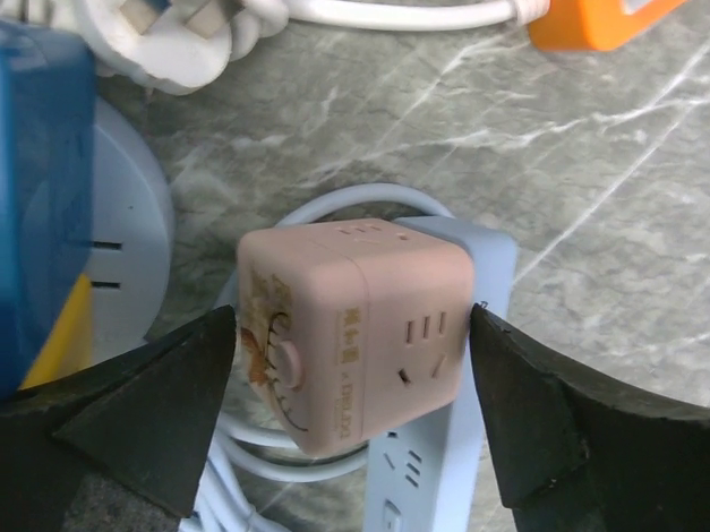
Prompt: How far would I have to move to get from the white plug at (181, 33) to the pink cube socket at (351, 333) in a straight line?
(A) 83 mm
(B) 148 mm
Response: (A) 83 mm

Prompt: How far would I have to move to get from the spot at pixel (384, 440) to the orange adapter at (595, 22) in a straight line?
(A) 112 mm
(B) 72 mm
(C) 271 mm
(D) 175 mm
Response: (D) 175 mm

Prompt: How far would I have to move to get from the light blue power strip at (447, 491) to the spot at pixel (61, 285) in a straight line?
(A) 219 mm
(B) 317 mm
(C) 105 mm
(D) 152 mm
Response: (D) 152 mm

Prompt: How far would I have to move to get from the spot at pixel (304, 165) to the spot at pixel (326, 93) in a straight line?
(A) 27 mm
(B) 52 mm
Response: (A) 27 mm

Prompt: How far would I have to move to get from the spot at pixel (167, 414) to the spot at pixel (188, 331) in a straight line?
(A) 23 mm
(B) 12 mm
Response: (A) 23 mm

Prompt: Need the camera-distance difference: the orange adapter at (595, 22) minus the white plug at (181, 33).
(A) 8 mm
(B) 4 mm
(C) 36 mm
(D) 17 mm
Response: (C) 36 mm

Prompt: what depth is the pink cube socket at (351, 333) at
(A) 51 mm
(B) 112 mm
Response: (B) 112 mm

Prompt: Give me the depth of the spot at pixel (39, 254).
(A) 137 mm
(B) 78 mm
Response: (B) 78 mm

